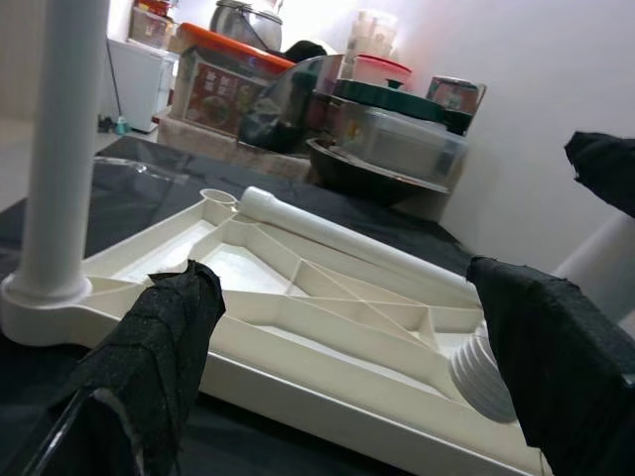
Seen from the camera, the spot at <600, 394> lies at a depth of 0.060 m.
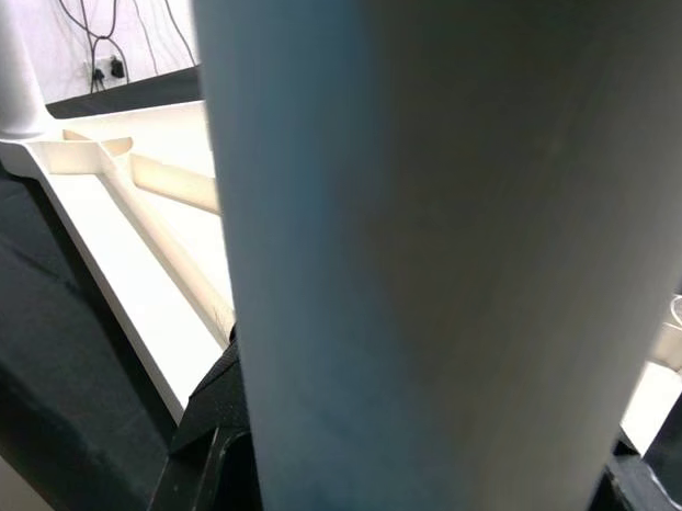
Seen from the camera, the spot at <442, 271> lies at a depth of 0.044 m.
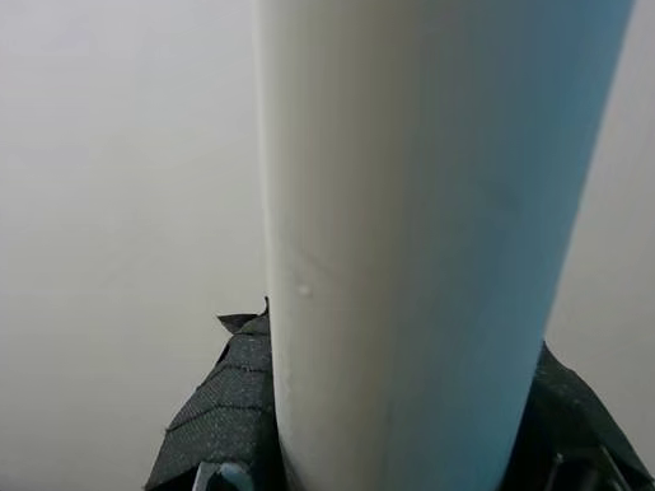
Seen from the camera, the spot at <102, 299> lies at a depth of 0.498 m.
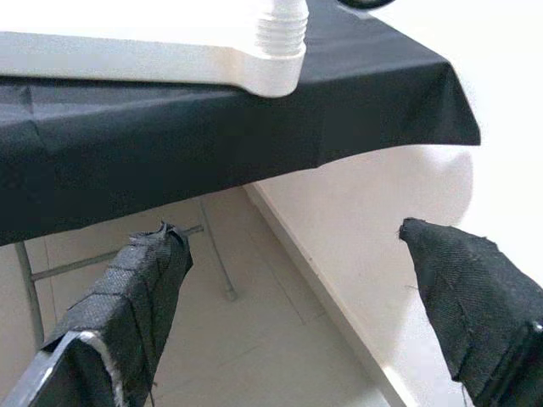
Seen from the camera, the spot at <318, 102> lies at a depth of 0.381 m.
